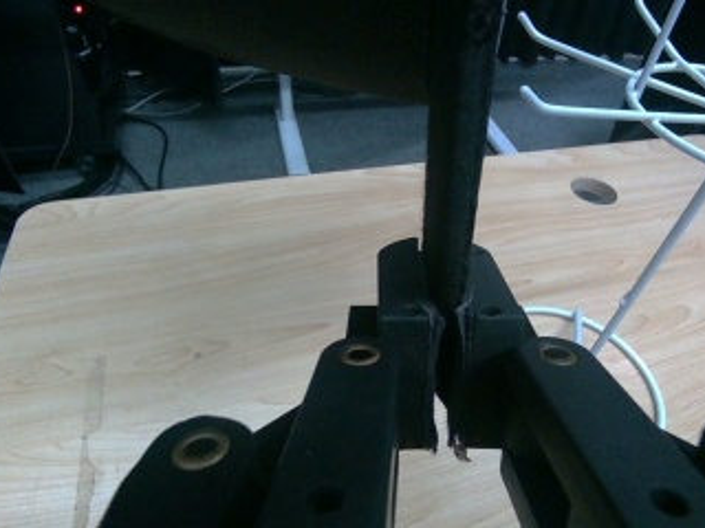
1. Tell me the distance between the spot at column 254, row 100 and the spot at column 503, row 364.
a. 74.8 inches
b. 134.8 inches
a
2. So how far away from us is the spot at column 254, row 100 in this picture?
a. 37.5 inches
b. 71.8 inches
b
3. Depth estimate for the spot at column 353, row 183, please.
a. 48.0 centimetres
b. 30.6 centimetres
a
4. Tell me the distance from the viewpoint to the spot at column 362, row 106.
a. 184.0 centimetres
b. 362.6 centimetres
a
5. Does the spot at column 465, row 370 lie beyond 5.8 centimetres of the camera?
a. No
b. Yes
b
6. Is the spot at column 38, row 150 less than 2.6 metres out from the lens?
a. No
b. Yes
b
